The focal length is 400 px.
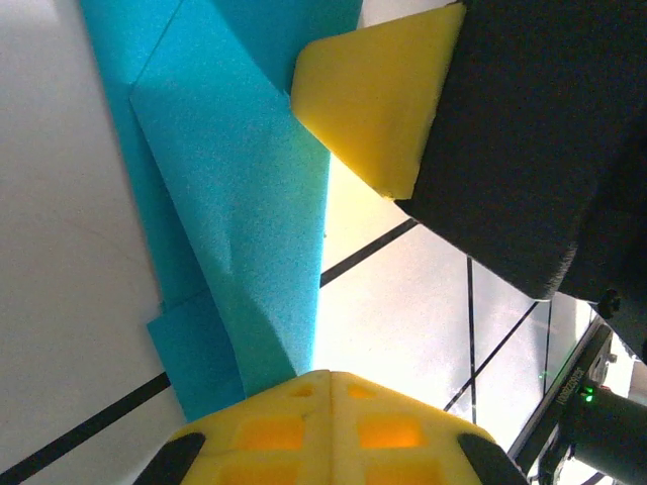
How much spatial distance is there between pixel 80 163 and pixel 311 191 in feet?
0.16

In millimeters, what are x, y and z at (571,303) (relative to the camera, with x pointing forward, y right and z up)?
(298, 188, -44)

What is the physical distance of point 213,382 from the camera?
9.2cm

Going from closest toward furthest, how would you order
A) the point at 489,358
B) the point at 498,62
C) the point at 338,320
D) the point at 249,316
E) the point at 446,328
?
the point at 498,62
the point at 249,316
the point at 338,320
the point at 446,328
the point at 489,358

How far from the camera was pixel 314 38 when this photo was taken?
93mm

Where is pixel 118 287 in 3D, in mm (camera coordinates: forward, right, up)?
(76, -39, -8)

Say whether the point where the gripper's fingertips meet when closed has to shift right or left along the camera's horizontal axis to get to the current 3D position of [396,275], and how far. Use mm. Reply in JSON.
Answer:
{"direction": "right", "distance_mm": 24}

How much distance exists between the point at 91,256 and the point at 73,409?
0.03 metres

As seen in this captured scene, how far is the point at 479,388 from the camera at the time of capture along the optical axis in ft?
0.68

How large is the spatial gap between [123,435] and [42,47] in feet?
0.24

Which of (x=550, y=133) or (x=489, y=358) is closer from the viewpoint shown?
(x=550, y=133)

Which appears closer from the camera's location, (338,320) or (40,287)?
(40,287)

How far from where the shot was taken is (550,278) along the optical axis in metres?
0.07

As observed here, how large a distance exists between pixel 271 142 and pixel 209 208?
20 millimetres

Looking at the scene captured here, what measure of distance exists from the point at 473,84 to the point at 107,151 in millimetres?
63

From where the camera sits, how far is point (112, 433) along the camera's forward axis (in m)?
0.08

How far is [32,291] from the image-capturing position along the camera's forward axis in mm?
67

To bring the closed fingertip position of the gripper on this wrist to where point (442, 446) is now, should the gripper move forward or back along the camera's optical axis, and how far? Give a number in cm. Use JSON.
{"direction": "back", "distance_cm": 3.3}

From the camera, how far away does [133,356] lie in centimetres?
8.0

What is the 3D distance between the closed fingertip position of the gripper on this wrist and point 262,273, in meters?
0.03

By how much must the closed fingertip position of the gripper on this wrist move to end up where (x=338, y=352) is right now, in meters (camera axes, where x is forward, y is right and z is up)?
(0.030, 0.004, 0.001)

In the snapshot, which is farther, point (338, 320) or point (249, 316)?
point (338, 320)

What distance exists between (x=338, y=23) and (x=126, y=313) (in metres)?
0.08

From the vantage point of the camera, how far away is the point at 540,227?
0.07 meters

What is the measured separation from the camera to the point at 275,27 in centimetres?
8.5

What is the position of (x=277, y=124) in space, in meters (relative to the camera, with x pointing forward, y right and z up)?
(0.089, -0.010, 0.027)

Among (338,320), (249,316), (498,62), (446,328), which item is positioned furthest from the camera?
(446,328)
